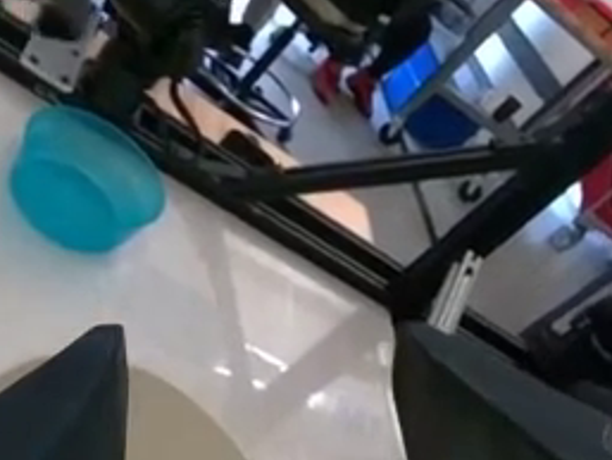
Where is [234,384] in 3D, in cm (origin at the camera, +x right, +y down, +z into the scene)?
(-5.4, 11.3, 56.1)

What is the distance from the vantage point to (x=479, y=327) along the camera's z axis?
34.64 inches

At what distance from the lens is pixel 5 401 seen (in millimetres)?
77

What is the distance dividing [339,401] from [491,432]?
57.2cm

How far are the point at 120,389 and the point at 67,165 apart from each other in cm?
43.6

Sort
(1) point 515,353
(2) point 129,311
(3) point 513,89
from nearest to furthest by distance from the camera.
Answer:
1. (2) point 129,311
2. (1) point 515,353
3. (3) point 513,89

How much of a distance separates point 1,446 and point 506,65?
13.776 feet

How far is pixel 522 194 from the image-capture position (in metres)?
0.726

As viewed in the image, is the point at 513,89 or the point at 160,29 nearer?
the point at 160,29

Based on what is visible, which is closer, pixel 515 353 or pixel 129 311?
pixel 129 311

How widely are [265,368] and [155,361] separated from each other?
0.367ft

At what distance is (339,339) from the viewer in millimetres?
708

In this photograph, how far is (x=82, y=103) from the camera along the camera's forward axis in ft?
2.027

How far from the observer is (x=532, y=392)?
3.40 inches

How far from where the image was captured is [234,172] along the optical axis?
0.706 m

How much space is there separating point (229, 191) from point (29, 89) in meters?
0.199

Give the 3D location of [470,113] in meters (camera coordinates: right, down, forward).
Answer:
(0.753, -0.550, 3.786)

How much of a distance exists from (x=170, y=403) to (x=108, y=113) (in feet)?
1.111

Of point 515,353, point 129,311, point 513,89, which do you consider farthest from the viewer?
point 513,89

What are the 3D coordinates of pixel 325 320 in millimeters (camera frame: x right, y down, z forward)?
(14, 82, 714)

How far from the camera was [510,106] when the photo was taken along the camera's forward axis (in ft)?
13.333

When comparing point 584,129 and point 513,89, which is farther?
point 513,89

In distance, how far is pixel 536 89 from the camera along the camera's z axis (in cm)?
402.5
